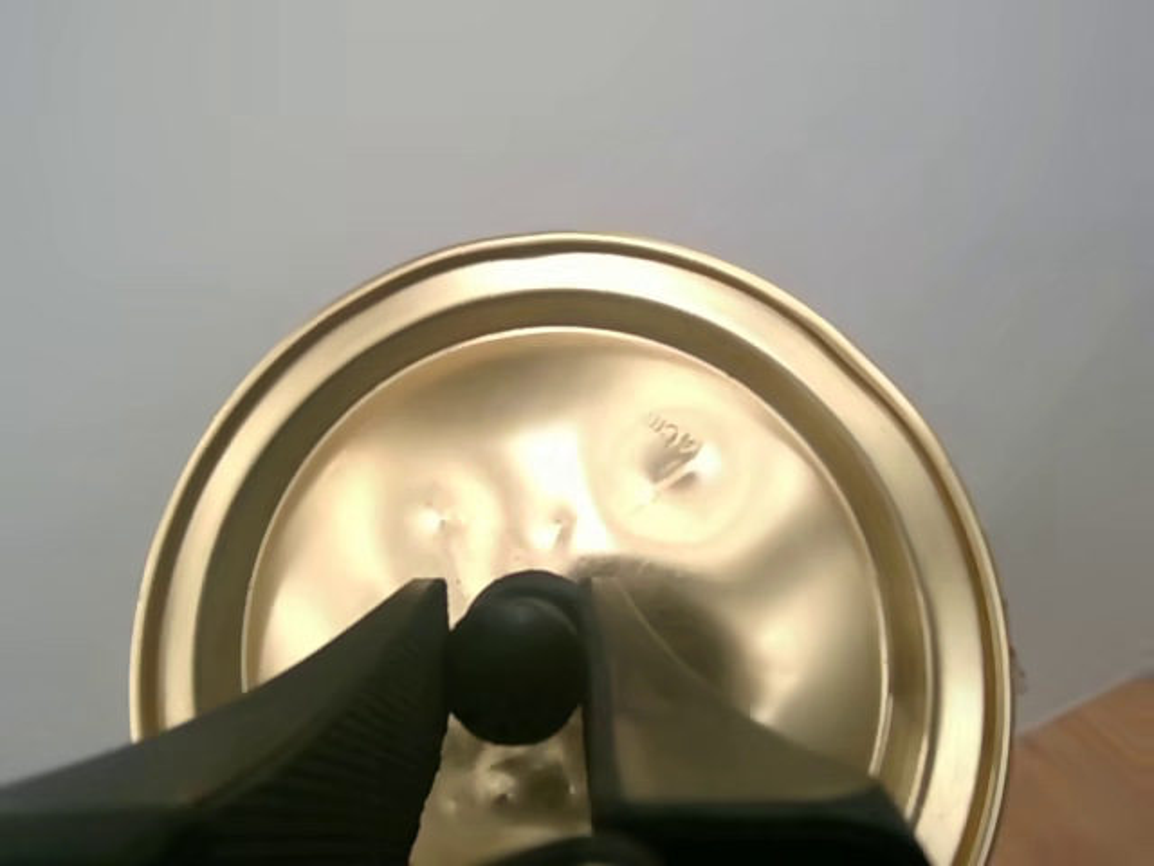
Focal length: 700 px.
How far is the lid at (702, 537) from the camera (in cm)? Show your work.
Real size ≈ 15.7 cm
Edges: (193, 456), (994, 584)
Apparent size = √((994 − 193)² + (584 − 456)²) = 811 px
Distance from the camera = focal length × real size ÷ apparent size = 700 × 15.7 ÷ 811 = 13.6 cm
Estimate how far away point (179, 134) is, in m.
0.271
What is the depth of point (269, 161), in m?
0.281
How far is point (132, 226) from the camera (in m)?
0.281
